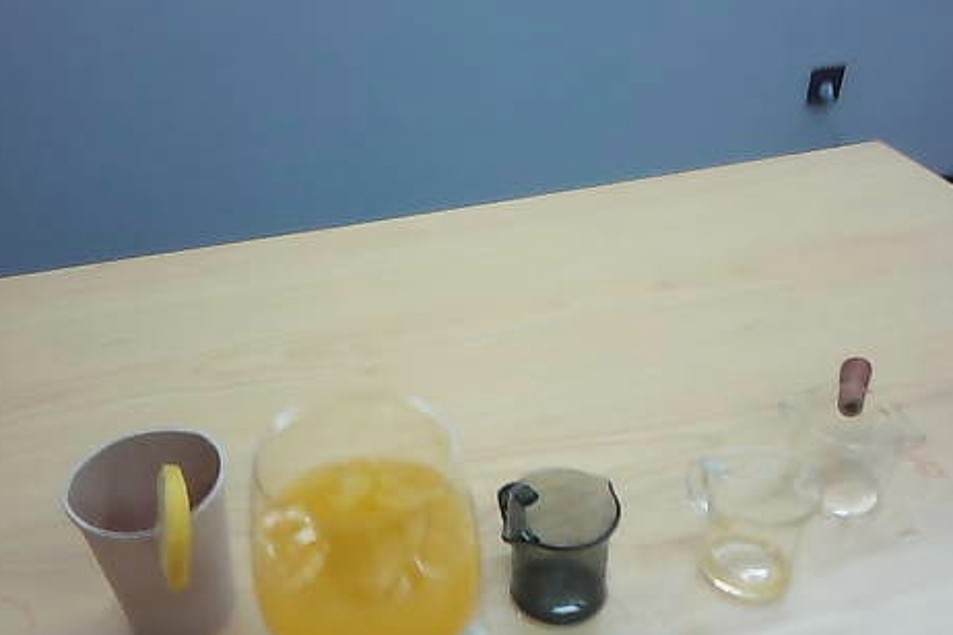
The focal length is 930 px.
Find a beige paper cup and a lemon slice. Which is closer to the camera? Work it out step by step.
Beige paper cup: pixel (114, 485), depth ≈ 47.1 cm
Lemon slice: pixel (172, 495), depth ≈ 39.3 cm
Comparison: 39.3 < 47.1
Closer: lemon slice
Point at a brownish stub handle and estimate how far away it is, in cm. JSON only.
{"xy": [857, 372], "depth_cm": 58.5}
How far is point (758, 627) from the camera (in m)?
0.480
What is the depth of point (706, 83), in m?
2.144
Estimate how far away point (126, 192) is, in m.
1.780
